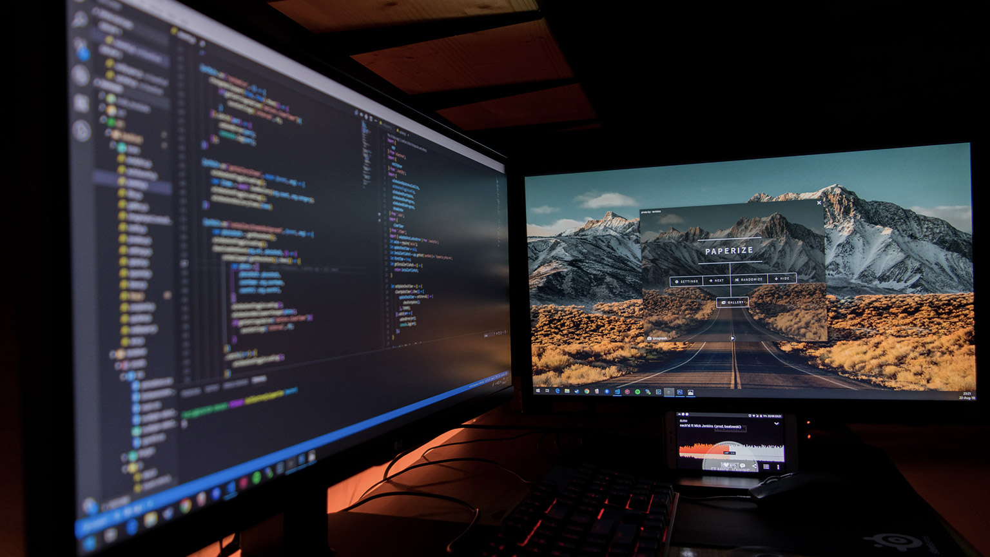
From the image, the width of the smartphone is estimated at 0.070 m.
Measured point to point, the computer monitor at [758, 282] and the smartphone at [731, 443] are 0.189 m apart.
The actual length of the smartphone is close to 0.148 m.
The distance between the lens and the smartphone is 0.703 m.
